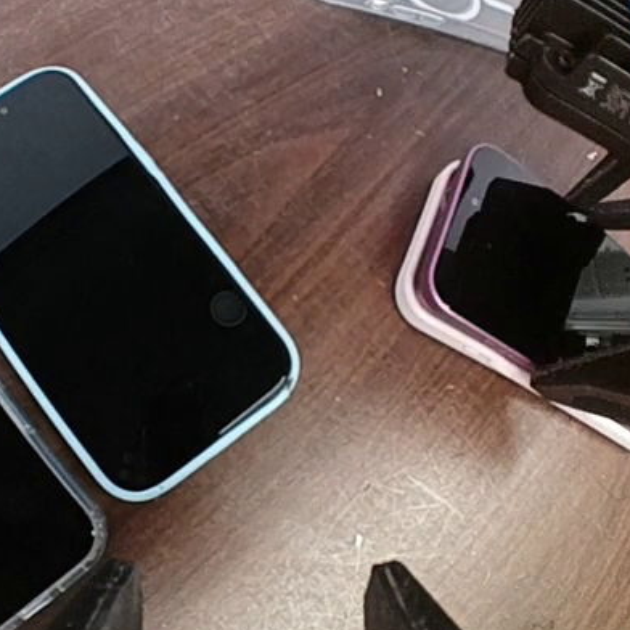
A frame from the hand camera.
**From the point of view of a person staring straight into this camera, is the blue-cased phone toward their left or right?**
Right

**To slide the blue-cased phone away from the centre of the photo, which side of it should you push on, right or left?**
Right

